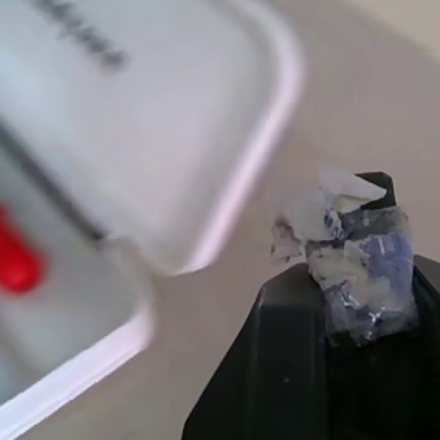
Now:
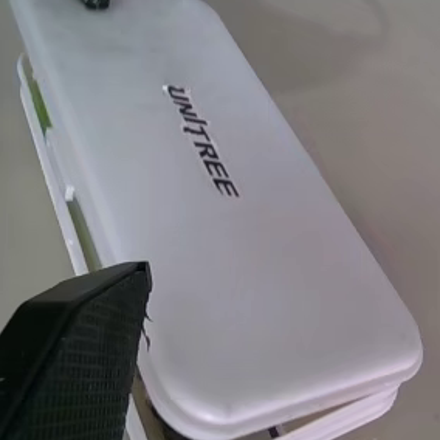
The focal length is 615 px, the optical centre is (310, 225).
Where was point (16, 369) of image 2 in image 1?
on the gripper
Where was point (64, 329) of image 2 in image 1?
on the gripper
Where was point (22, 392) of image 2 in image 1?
on the gripper
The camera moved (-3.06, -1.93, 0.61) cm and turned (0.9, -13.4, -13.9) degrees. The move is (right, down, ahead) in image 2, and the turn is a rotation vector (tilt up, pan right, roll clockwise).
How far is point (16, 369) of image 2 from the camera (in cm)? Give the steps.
Same point in image 1: it moves with the camera, so can't triangulate
Depth by eye ≈ 6.5 cm
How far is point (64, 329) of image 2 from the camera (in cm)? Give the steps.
Same point in image 1: it moves with the camera, so can't triangulate
Depth by eye ≈ 7.1 cm
